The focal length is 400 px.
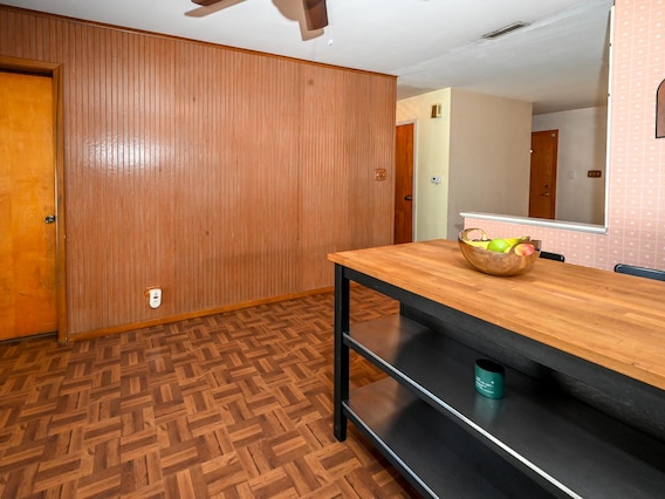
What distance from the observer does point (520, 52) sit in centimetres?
379

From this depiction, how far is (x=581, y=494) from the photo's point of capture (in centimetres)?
92

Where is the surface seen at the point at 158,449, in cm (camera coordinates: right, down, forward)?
(-82, 94, 189)

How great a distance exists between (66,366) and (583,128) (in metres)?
7.85

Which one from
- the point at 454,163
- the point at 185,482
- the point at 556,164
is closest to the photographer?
the point at 185,482

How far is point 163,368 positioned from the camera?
2.71 metres

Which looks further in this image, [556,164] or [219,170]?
[556,164]

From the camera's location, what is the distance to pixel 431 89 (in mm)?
5391

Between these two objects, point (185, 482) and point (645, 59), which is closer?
point (185, 482)

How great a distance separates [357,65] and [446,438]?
3792 millimetres

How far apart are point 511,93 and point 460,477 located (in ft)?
18.0

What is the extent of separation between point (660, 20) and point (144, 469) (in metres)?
3.56

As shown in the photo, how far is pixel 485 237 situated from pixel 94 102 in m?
3.11

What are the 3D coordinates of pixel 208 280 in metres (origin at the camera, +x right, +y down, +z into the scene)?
(-1.16, 0.29, 3.77)

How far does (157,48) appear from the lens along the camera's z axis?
3.34 metres

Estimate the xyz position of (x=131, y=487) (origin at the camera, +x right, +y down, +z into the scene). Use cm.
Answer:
(-82, 98, 165)

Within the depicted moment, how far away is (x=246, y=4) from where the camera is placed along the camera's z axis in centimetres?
279

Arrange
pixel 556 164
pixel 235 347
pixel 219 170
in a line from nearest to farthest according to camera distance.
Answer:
1. pixel 235 347
2. pixel 219 170
3. pixel 556 164

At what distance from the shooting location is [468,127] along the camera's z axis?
215 inches

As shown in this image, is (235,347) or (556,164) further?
(556,164)

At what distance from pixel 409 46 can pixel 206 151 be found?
2.09m

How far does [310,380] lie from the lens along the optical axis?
98.8 inches

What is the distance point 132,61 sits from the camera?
3.26 meters
